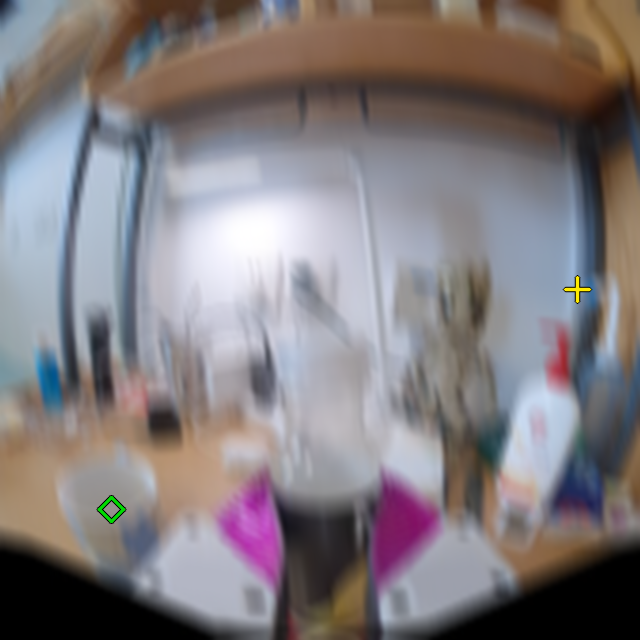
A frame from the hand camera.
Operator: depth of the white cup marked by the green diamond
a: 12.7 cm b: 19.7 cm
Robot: b
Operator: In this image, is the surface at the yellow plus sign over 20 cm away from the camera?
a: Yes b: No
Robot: a
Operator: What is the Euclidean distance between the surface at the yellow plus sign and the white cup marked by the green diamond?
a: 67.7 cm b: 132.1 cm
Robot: a
